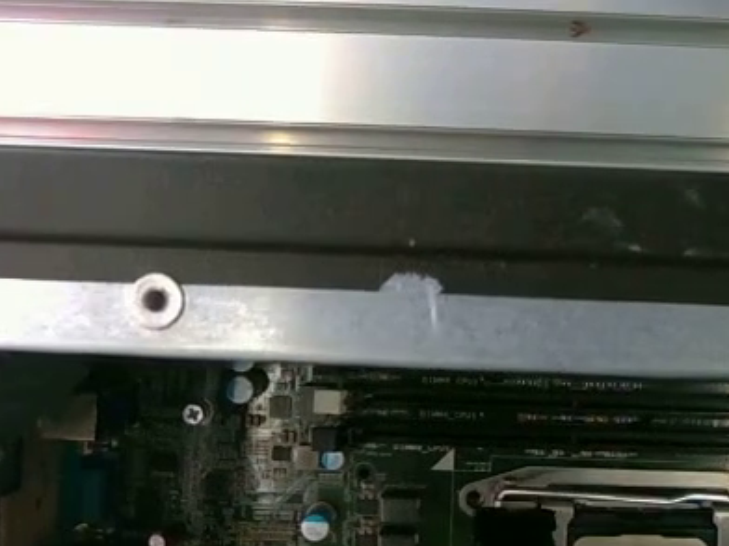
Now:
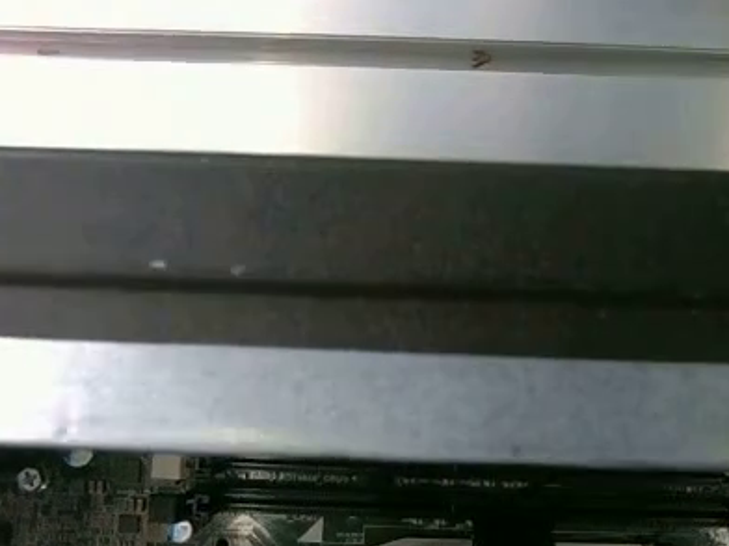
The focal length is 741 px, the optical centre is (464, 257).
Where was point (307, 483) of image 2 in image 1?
[440, 418]
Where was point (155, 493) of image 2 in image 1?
[313, 426]
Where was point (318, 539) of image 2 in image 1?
[450, 467]
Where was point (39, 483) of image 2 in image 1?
[202, 418]
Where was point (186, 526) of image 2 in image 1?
[339, 455]
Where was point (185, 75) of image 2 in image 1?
[306, 44]
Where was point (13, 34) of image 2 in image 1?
[144, 4]
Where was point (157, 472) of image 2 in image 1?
[319, 408]
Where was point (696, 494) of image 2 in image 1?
out of view
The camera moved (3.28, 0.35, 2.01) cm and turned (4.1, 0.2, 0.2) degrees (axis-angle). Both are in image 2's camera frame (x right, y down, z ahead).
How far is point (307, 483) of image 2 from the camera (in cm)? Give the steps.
Same point in image 1: (440, 418)
Lens distortion: small
With the camera's turn undone = (440, 418) rotated by (-4.1, -0.2, -0.2) degrees = (438, 475)
Shift in x = 438 - 307 = 131 px
Pixels from centre = 438 - 464 = -26 px
Depth = (focal length * move right - pixels from centre * move ahead) / shift = (741 * 3.28 - (-26) * 2.01) / 131 = (2430.48 - (-52.26)) / 131 = 2482.74 / 131 = 19.0 cm
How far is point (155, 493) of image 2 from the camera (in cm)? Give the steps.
Same point in image 1: (313, 426)
Lens distortion: small
With the camera's turn undone = (313, 426) rotated by (-4.1, -0.2, -0.2) degrees = (308, 483)
Shift in x = 308 - 155 = 153 px
Pixels from centre = 308 - 464 = -156 px
Depth = (focal length * move right - pixels from centre * move ahead) / shift = (741 * 3.28 - (-156) * 2.01) / 153 = (2430.48 - (-313.56)) / 153 = 2744.04 / 153 = 17.9 cm
